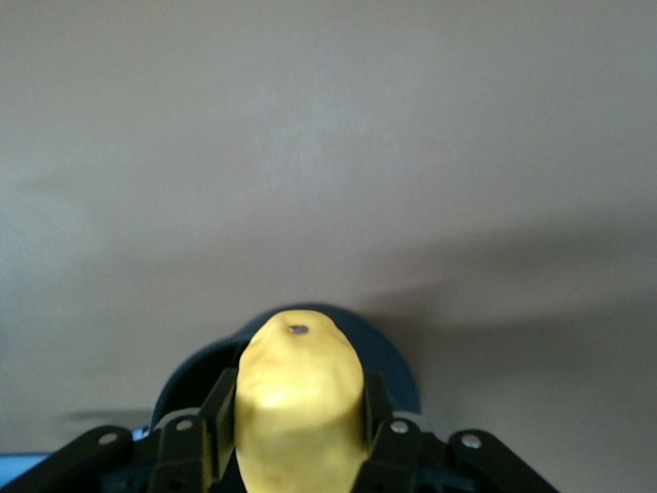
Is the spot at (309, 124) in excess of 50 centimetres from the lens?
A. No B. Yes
A

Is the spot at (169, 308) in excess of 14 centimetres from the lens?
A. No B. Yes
B

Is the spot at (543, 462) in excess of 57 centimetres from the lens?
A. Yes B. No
B

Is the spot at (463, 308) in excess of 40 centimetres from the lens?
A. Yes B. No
B

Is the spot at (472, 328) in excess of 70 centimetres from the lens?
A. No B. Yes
A

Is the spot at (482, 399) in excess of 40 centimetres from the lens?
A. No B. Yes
A

